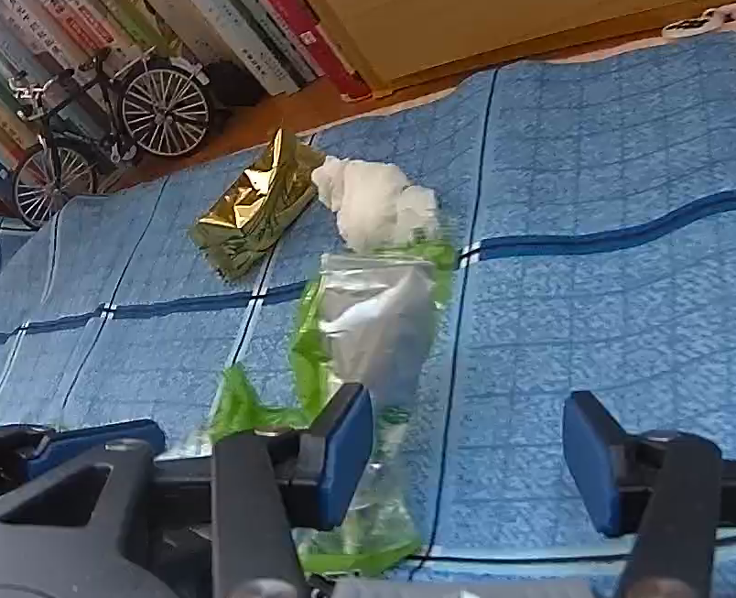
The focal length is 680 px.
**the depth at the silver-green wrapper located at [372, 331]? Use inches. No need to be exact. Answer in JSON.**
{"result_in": 7}

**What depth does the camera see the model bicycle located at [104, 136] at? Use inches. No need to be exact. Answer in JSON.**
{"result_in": 18}

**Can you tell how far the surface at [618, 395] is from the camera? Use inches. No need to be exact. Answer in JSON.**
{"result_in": 7}

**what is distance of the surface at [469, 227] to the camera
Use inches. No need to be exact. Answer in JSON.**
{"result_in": 10}

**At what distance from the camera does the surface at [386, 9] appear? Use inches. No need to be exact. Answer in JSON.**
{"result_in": 12}

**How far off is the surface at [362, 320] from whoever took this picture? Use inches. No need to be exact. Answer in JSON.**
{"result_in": 7}

